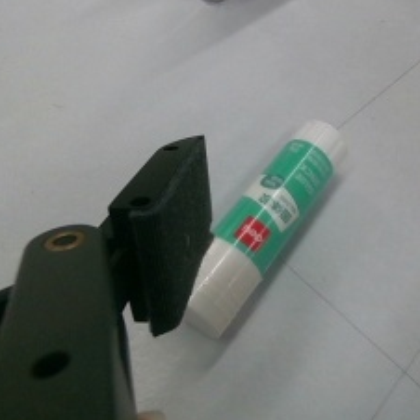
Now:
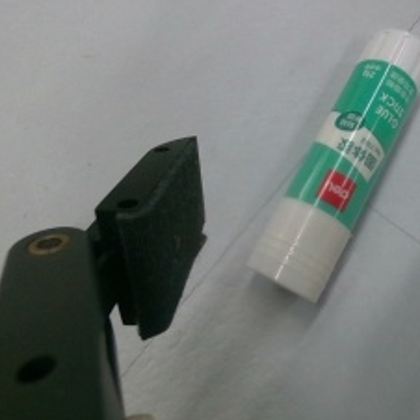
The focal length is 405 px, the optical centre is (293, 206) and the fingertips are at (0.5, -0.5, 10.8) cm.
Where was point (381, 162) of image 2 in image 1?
[296, 220]
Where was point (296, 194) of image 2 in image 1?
[221, 234]
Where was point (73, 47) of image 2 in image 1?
[46, 97]
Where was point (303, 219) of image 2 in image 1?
[222, 255]
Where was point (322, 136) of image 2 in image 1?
[249, 191]
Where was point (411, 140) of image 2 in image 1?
[327, 213]
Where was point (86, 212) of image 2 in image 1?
[17, 235]
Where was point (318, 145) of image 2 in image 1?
[245, 198]
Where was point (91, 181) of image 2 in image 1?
[30, 207]
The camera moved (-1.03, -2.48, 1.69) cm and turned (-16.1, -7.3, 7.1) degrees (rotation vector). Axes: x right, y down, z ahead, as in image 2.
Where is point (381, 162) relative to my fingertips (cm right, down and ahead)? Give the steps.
Same point in image 1: (296, 220)
Lens distortion: small
Without the rotation = (296, 220) rotated by (16.1, 7.3, -7.1) degrees = (344, 100)
Disparity in y = 100 - 162 = -62 px
Pixels from centre = 100 - 206 = -106 px
Depth = (focal length * move down - pixels from centre * move ahead) / disparity = (405 * (-2.48) - (-106) * 1.69) / (-62) = (-1004.4 - (-179.14)) / (-62) = -825.26 / (-62) = 13.3 cm
Right of the camera = (x - centre x) * depth / focal length = (381 - 293) * 13.3 / 405 = 2.9 cm
Down from the camera = (y - centre y) * depth / focal length = (162 - 206) * 13.3 / 405 = -1.4 cm
From the fingertips = (right, down, depth) - fingertips = (2.9, -1.4, 13.3) - (0.5, -0.5, 10.8) = (2.4, -0.9, 2.5) cm
Would closing now pinch that exact spot? no
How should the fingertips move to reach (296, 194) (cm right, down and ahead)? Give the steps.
Same point in image 1: (221, 234)
Lens distortion: small
Without the rotation = (221, 234) rotated by (16.1, 7.3, -7.1) degrees = (270, 125)
Disparity in y = 125 - 194 = -69 px
Pixels from centre = 125 - 206 = -81 px
Depth = (focal length * move down - pixels from centre * move ahead) / disparity = (405 * (-2.48) - (-81) * 1.69) / (-69) = (-1004.4 - (-136.89)) / (-69) = -867.51 / (-69) = 12.6 cm
Right of the camera = (x - centre x) * depth / focal length = (296 - 293) * 12.6 / 405 = 0.1 cm
Down from the camera = (y - centre y) * depth / focal length = (194 - 206) * 12.6 / 405 = -0.4 cm
From the fingertips = (right, down, depth) - fingertips = (0.1, -0.4, 12.6) - (0.5, -0.5, 10.8) = (-0.4, 0.1, 1.8) cm
Would closing now pinch that exact spot? no
